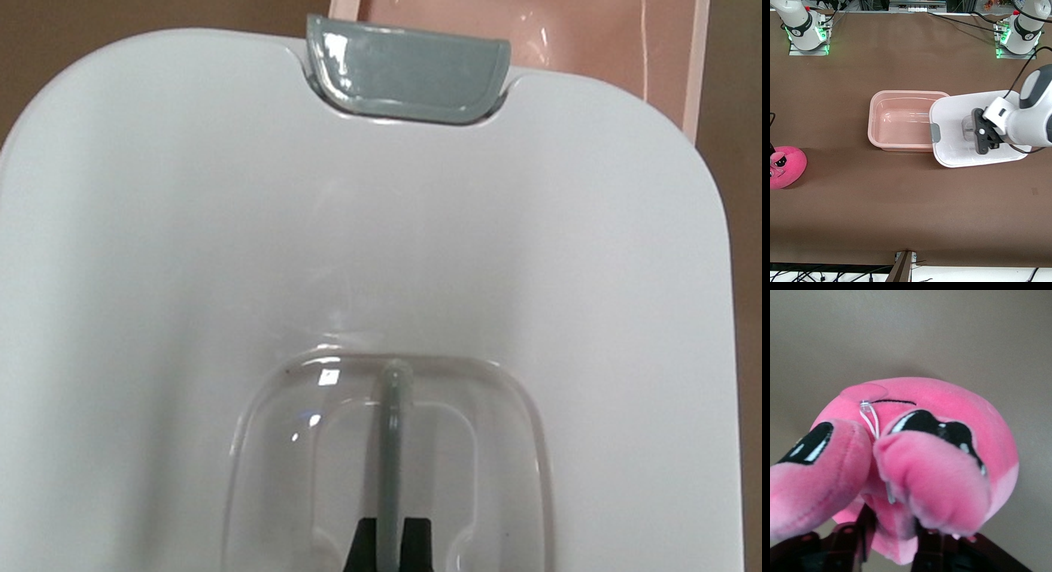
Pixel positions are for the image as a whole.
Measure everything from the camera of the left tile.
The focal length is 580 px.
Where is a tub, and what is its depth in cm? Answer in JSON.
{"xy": [546, 29], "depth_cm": 45.3}
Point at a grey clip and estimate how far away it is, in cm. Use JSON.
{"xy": [409, 67], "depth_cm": 17.7}
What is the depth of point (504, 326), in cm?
18.8
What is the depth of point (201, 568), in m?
0.166
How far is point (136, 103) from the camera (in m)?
0.165
